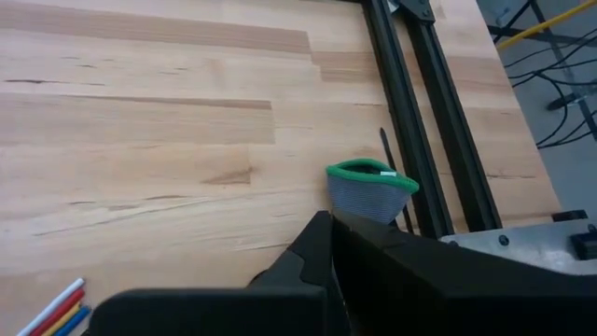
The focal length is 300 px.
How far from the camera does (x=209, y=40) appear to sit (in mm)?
286

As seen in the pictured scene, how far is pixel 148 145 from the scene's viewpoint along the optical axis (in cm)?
23.8

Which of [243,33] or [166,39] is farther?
[243,33]

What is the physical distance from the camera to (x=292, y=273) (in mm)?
61

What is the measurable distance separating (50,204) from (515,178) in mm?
426

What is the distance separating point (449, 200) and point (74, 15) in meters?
0.377

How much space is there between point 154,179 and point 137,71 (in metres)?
0.099

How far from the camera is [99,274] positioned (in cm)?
20.0

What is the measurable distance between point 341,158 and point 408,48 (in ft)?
0.562

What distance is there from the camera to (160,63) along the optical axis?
264 mm

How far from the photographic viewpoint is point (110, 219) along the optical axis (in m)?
0.213

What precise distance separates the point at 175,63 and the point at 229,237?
0.161 metres

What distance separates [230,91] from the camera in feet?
0.897

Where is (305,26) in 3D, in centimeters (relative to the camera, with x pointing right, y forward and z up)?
(0.6, 32.4, 15.4)

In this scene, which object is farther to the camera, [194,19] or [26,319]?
[194,19]

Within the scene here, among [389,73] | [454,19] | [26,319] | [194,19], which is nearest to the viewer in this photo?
[26,319]

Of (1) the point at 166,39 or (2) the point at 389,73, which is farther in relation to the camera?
(2) the point at 389,73

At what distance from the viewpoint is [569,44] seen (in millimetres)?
1900

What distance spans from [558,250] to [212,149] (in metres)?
0.326

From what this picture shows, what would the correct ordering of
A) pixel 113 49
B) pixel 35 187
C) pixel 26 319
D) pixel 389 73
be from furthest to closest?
pixel 389 73 → pixel 113 49 → pixel 35 187 → pixel 26 319

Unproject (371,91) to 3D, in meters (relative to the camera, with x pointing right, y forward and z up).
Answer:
(0.075, 0.317, 0.082)

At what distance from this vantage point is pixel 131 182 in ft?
0.738

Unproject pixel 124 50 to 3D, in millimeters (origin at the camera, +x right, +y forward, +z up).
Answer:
(-151, 259, 103)
